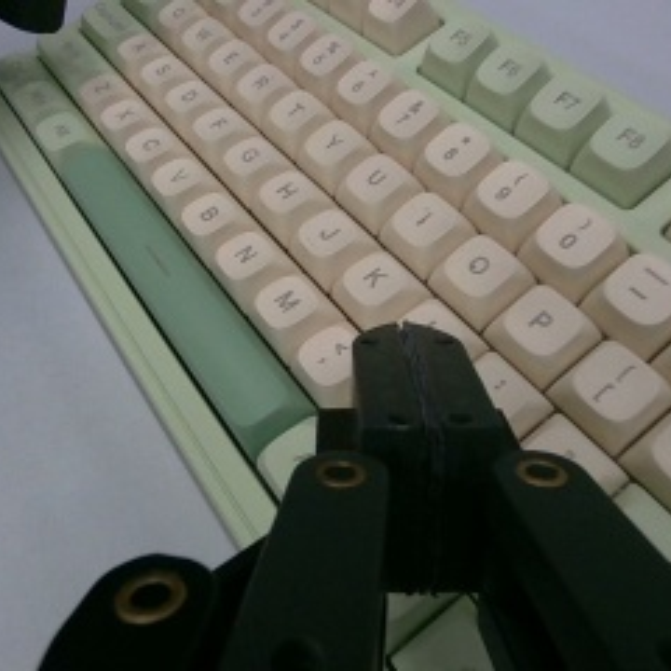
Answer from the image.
How far off is the long green spacebar near (255, 398) from whoever took this picture? Answer in a sentence.
Answer:
Its depth is about 13 cm.
How far does the camera sit from the keyboard near (314, 171)? Answer in a sentence.
Answer:
The camera is 16 cm from the keyboard near (314, 171).
